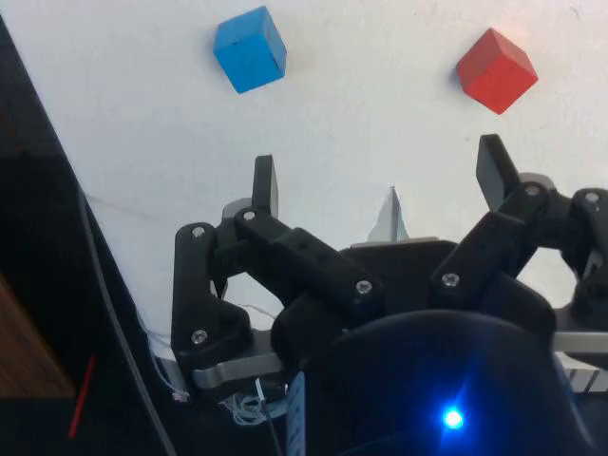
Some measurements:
Q: Is a rightward sweep from the image centre the one that risks meeting the red cube at (497, 71)?
A: Yes.
Q: If a detector's box slid from the red cube at (497, 71) onto the blue cube at (250, 51) by mistake, did it slide right or left?
A: Left.
